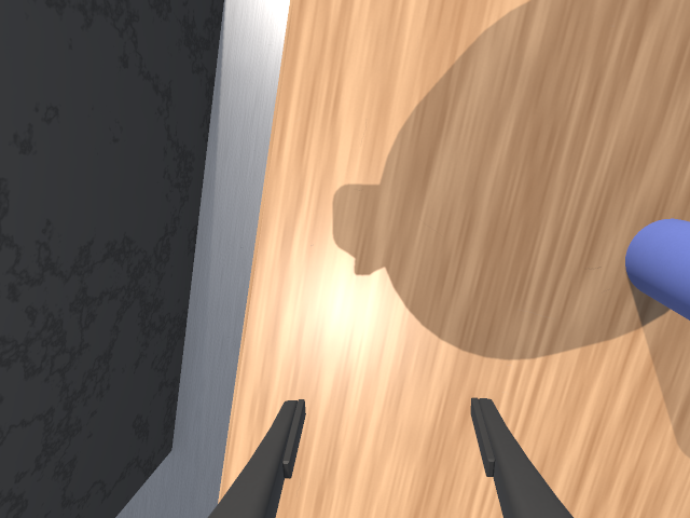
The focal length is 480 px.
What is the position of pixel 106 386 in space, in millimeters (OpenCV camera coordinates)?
(-380, 204, 810)

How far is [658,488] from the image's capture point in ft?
0.618

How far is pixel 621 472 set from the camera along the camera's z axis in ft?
0.621

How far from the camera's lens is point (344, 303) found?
0.192 meters

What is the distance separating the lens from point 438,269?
0.183 m

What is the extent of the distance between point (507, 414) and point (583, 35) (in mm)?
145

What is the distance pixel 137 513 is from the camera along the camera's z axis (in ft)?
3.922

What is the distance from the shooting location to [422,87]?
0.171 m

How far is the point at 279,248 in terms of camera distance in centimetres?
19.1

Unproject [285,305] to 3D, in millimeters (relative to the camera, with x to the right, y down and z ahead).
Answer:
(-23, 19, 196)

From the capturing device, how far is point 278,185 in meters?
0.186

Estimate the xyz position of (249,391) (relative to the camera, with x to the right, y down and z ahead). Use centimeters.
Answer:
(-3.9, 5.5, 20.6)

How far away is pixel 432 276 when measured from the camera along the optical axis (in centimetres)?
18.4

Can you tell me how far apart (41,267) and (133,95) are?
27.0 cm
